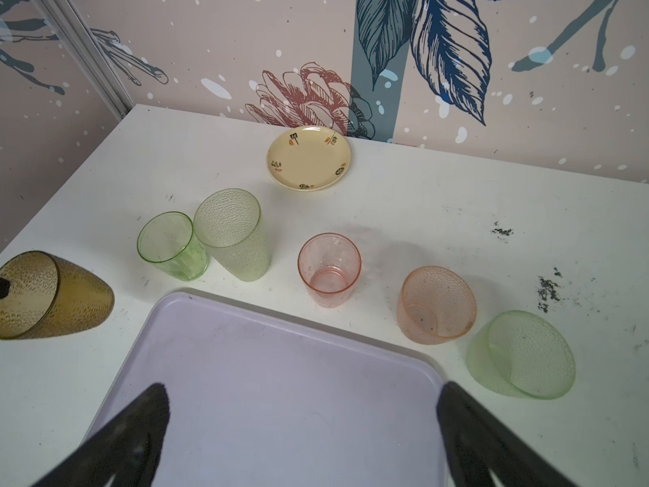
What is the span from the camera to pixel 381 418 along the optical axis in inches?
12.17

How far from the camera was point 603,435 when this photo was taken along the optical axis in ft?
1.00

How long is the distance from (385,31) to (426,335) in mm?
395

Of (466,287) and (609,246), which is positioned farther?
(609,246)

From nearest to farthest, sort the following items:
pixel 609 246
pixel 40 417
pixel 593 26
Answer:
pixel 40 417
pixel 593 26
pixel 609 246

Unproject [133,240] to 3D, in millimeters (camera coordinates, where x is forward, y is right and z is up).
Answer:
(429, -318, 5)

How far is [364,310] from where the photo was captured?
14.58 inches

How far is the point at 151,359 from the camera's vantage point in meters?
0.34

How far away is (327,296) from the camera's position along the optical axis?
1.020 ft

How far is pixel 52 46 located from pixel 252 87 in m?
0.39

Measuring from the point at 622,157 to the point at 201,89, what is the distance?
74.5 centimetres

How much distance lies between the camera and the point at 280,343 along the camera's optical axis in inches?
13.67

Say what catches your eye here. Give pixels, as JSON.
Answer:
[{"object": "tall frosted green glass", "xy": [233, 236]}]

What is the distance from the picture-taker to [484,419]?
7.9 cm

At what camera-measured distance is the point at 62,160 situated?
1.767 ft

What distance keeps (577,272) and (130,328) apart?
610mm

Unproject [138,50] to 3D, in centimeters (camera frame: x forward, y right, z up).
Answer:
(51.9, -37.8, 36.3)

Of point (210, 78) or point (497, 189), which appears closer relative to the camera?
point (497, 189)
